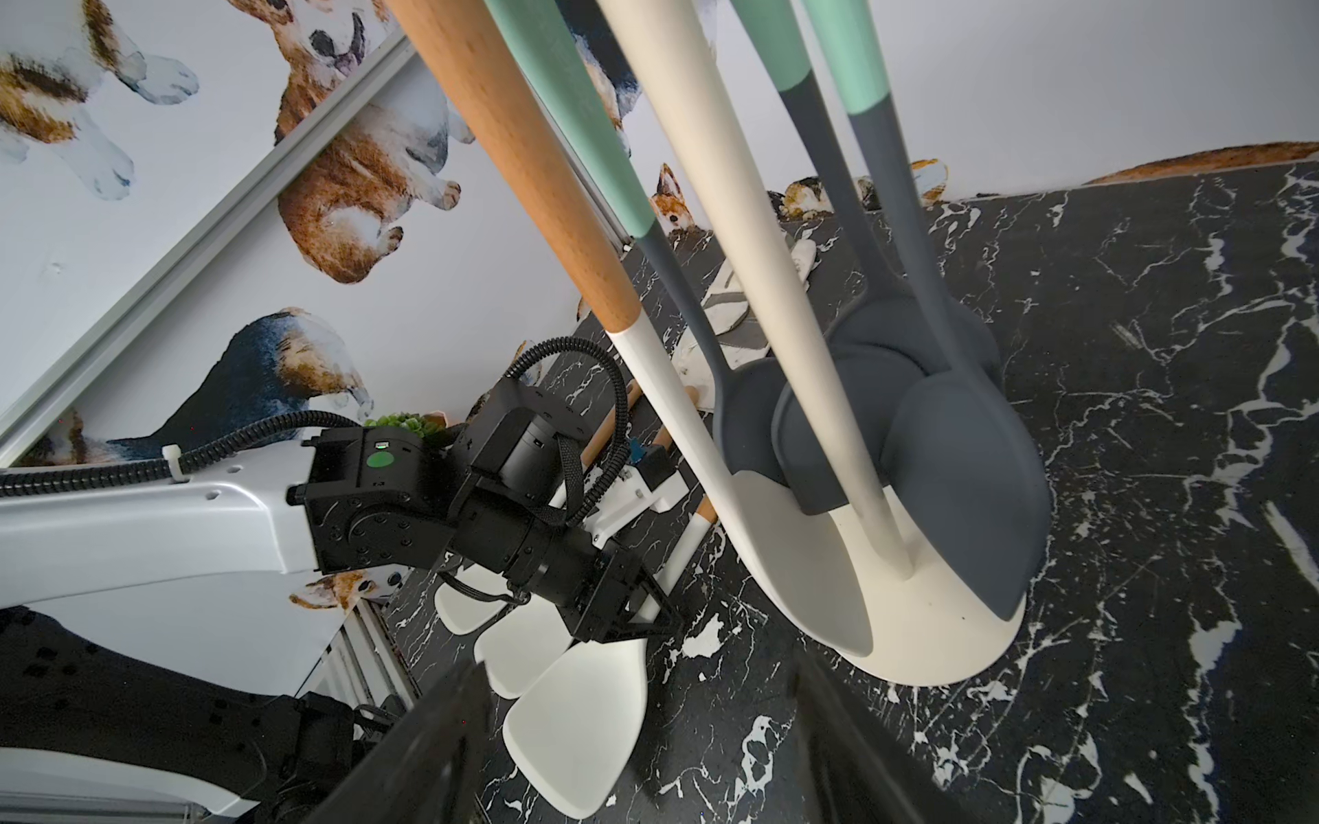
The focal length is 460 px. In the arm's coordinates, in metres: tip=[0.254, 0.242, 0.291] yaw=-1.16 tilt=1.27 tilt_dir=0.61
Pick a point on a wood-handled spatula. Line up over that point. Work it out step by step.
Wood-handled spatula: pixel (714, 455)
Going straight down, the gripper lands at: (905, 809)
Offset right in the image ≈ 0.000 m
Offset up in the image ≈ 0.090 m
Image right, in the arm's axes = (cos(yaw), sin(yaw)) = (cos(-1.16), sin(-1.16)) = (0.399, -0.917)
Image up, in the arm's axes = (-sin(yaw), cos(yaw)) = (0.917, 0.399)
Move = offset right · image right + offset up · image up = 0.000 · (0.399, -0.917) + 0.090 · (0.917, 0.399) = (0.083, 0.036) m
Goal = tip + move = (0.254, 0.242) + (0.083, 0.036) = (0.337, 0.278) m
Length of the move = √(0.083² + 0.036²) = 0.090 m
Lined up before moving (within 0.02 m)? 0.090 ≥ 0.02, so no
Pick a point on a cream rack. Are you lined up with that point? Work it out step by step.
Cream rack: pixel (942, 643)
Going straight down, the gripper lands at: (905, 809)
Offset right in the image ≈ 0.051 m
Offset up in the image ≈ 0.076 m
Image right, in the arm's axes = (cos(yaw), sin(yaw)) = (cos(-1.16), sin(-1.16)) = (0.399, -0.917)
Image up, in the arm's axes = (-sin(yaw), cos(yaw)) = (0.917, 0.399)
Move = offset right · image right + offset up · image up = 0.051 · (0.399, -0.917) + 0.076 · (0.917, 0.399) = (0.090, -0.016) m
Goal = tip + move = (0.254, 0.242) + (0.090, -0.016) = (0.344, 0.226) m
Length of the move = √(0.090² + (-0.016)²) = 0.091 m
Lined up (within 0.02 m)? 0.091 ≥ 0.02, so no
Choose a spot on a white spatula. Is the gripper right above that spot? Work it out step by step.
White spatula: pixel (570, 720)
Going straight down, the gripper lands at: (905, 809)
Offset right in the image ≈ -0.218 m
Offset up in the image ≈ 0.057 m
Image right, in the arm's axes = (cos(yaw), sin(yaw)) = (cos(-1.16), sin(-1.16)) = (0.399, -0.917)
Image up, in the arm's axes = (-sin(yaw), cos(yaw)) = (0.917, 0.399)
Move = offset right · image right + offset up · image up = -0.218 · (0.399, -0.917) + 0.057 · (0.917, 0.399) = (-0.035, 0.223) m
Goal = tip + move = (0.254, 0.242) + (-0.035, 0.223) = (0.219, 0.465) m
Length of the move = √((-0.035)² + 0.223²) = 0.226 m
Lined up (within 0.02 m)? 0.226 ≥ 0.02, so no
